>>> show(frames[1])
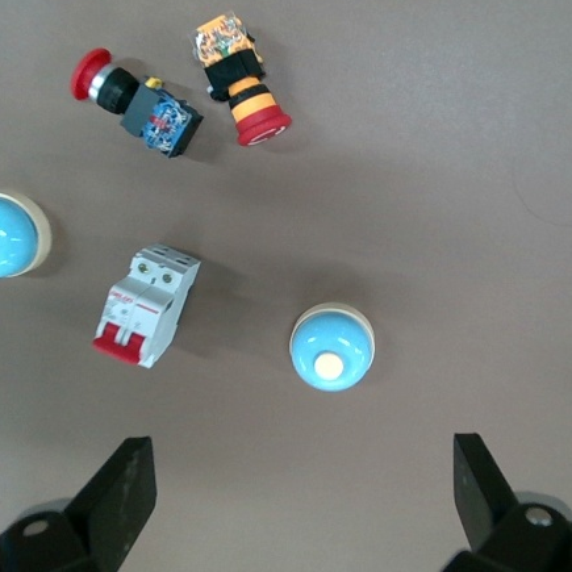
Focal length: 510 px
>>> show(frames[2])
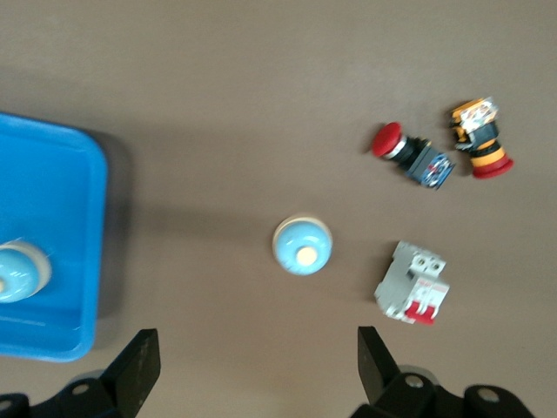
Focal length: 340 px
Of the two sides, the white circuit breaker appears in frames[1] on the left.
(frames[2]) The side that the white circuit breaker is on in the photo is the right.
